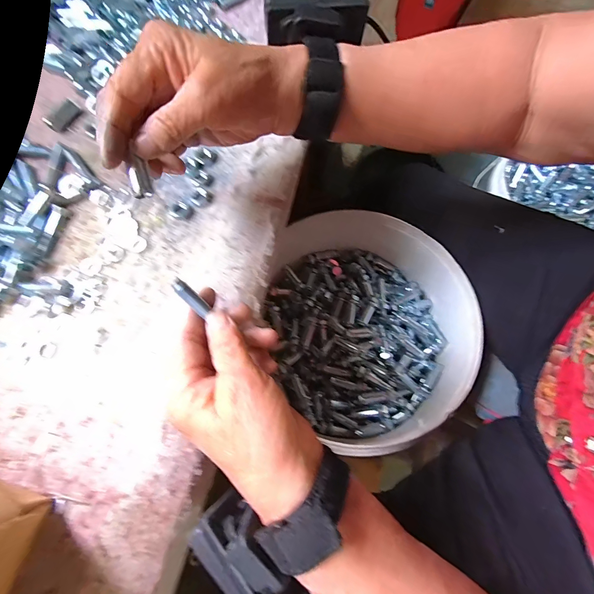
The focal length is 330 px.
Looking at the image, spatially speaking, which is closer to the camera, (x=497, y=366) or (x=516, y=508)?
(x=516, y=508)

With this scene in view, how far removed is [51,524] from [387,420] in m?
0.36

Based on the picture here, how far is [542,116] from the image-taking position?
0.22m

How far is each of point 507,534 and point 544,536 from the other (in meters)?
0.03

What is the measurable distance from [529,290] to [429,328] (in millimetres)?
136

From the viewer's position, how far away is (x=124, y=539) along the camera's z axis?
0.681 feet

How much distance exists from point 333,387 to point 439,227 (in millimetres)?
270

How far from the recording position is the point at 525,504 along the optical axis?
0.889ft

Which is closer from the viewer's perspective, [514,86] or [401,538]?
[401,538]

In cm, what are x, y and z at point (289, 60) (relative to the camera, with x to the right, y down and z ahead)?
(-0.5, -14.7, 20.6)

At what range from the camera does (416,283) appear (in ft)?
1.73

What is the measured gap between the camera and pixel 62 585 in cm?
20.2

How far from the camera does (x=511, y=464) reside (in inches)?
12.23

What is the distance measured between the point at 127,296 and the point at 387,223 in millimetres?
350

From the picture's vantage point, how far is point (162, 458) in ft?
0.73

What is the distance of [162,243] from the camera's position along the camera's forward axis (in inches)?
11.34

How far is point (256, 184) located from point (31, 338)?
22.3 centimetres

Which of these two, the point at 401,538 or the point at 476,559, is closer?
the point at 401,538

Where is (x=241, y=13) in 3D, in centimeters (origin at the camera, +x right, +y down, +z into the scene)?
(-6.6, -33.9, 39.6)

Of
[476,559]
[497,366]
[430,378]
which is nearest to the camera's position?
[476,559]

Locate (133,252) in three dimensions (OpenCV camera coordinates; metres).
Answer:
(-0.142, -0.038, 0.287)

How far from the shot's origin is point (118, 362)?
252 mm

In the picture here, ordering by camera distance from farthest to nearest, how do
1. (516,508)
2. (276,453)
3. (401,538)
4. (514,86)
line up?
(516,508), (514,86), (401,538), (276,453)
